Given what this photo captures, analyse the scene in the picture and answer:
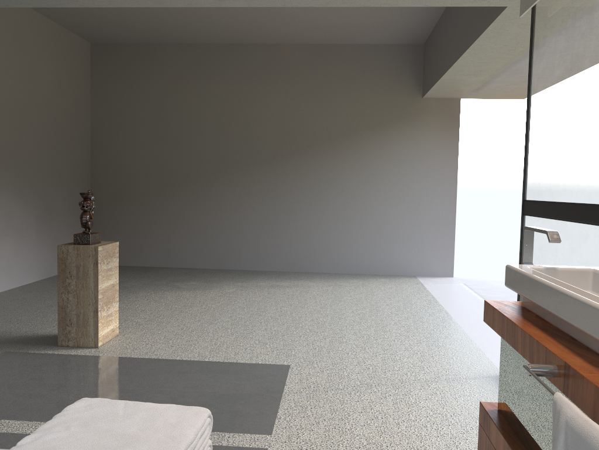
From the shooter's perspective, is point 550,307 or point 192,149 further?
point 192,149

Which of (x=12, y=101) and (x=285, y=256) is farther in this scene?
(x=285, y=256)

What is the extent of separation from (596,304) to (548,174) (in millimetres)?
3872

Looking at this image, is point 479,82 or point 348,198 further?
point 348,198

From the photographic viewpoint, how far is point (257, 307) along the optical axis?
4834mm

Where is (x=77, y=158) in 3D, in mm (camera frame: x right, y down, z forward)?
(-2878, -794, 6726)

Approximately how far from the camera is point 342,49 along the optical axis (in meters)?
6.74

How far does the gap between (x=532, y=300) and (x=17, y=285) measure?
540 cm

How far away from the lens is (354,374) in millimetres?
3160

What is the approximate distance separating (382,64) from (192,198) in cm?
307

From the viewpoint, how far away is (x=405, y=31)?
6170mm

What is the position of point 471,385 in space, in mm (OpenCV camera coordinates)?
(1001, 963, 3013)

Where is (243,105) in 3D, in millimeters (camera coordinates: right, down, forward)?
(-741, -1518, 6882)

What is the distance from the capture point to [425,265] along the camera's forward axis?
6.83m

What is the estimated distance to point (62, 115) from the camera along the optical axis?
6328 mm

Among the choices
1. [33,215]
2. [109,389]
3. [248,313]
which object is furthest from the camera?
[33,215]

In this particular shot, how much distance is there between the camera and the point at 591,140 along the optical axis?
4.19 metres

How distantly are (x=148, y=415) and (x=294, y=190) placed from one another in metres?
5.85

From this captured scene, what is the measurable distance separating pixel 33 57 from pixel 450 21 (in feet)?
14.6

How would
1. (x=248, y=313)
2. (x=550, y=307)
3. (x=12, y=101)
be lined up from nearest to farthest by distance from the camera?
1. (x=550, y=307)
2. (x=248, y=313)
3. (x=12, y=101)

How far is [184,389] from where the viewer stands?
2855mm

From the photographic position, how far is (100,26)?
6.22m

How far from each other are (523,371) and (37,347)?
3.14 meters
